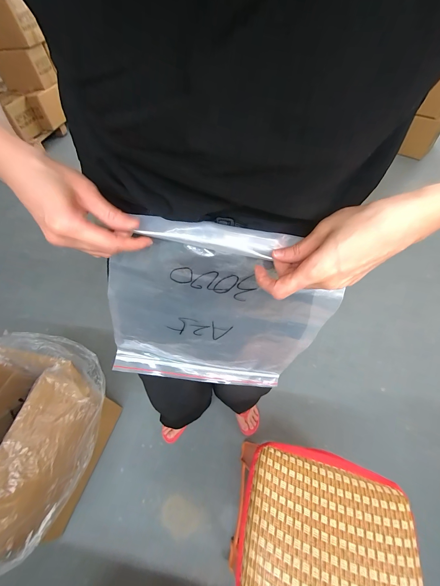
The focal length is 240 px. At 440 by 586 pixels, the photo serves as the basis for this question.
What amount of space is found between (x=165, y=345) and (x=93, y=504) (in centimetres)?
96.6

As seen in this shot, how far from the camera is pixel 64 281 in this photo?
1.631 m

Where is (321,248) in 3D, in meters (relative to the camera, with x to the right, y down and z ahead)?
(0.083, -0.036, 0.200)

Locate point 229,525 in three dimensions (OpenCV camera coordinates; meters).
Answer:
(0.033, 0.785, 0.817)

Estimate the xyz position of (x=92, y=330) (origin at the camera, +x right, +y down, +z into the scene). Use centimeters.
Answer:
(-85.5, 25.3, 163.2)

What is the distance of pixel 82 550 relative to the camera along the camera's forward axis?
844mm

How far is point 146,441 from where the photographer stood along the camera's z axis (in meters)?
1.002

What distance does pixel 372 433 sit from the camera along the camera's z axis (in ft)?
3.310

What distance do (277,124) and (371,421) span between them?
4.203ft

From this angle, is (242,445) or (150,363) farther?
(242,445)

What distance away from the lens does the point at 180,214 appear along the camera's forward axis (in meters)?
0.240

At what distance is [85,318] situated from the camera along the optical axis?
5.396 feet

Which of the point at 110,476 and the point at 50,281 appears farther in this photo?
the point at 50,281

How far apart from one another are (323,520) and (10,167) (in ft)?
2.210

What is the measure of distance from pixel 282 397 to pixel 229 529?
479 millimetres

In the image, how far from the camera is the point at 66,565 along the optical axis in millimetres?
821

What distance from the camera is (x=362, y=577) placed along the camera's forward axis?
1.300 ft

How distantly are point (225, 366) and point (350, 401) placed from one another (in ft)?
3.152

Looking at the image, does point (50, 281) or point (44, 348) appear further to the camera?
point (50, 281)

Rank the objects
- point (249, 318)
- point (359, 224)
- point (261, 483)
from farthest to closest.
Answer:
point (261, 483) → point (249, 318) → point (359, 224)

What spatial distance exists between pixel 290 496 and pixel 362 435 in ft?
2.374

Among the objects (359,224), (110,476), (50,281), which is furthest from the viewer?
(50,281)

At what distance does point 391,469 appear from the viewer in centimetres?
91.7
